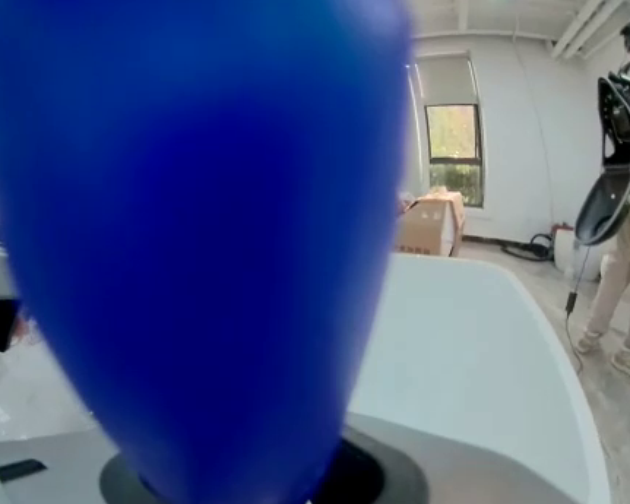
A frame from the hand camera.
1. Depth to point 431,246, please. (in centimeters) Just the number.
181.8
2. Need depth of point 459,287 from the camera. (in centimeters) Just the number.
59.4
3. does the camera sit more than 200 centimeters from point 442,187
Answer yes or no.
yes
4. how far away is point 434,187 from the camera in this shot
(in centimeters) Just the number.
324.0
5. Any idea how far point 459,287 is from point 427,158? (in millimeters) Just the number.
3022
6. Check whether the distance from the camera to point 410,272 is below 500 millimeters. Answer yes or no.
no
